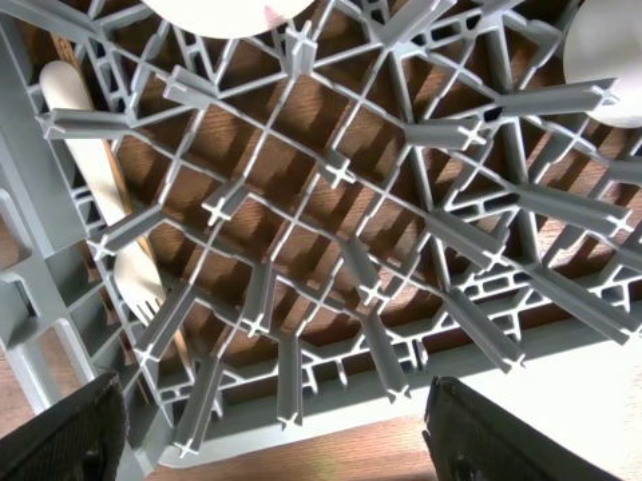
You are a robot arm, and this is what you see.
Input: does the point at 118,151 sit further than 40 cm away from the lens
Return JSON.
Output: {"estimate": false}
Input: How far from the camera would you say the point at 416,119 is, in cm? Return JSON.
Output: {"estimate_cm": 26.0}
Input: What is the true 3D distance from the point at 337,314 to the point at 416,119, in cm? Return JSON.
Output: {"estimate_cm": 13.3}
